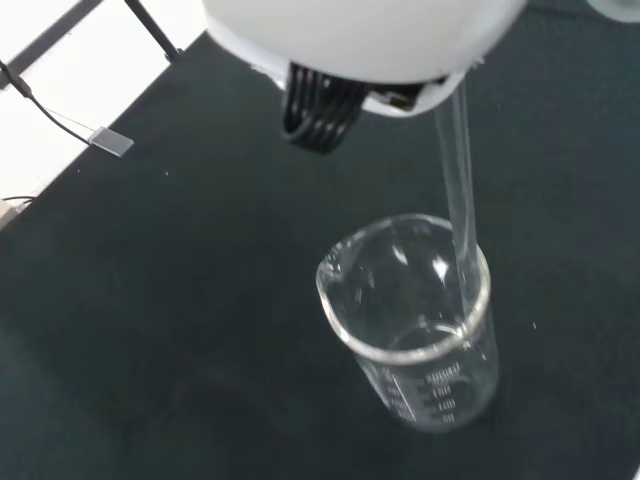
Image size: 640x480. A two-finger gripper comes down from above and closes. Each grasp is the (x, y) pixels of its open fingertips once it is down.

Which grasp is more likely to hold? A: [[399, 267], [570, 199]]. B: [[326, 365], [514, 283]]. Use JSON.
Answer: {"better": "B", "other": "finger_hits_object"}

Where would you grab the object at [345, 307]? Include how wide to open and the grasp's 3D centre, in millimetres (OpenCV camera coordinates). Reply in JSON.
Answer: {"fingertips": [[317, 345], [512, 282]], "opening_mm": 90, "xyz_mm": [40, 33, 271]}

